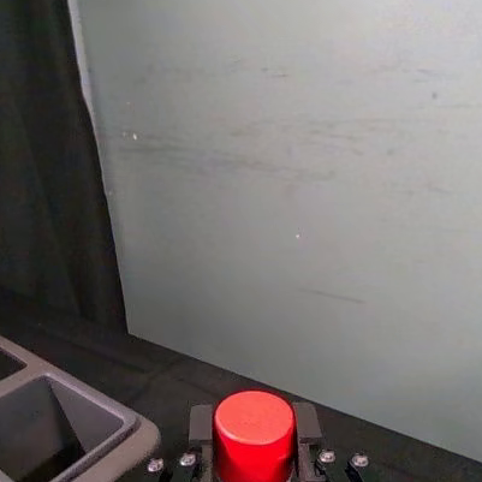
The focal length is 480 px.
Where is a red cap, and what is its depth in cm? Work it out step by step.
Position in the image: (254, 426)
Edges: (215, 442), (292, 442)
Size in the image = 292 - 215 = 77 px
True size ≈ 2.3 cm
Depth = focal length * true size / size in the image = 480 * 2.3 / 77 = 14.3 cm
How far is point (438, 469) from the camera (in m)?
0.36
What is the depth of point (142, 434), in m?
0.18
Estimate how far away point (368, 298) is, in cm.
71.0
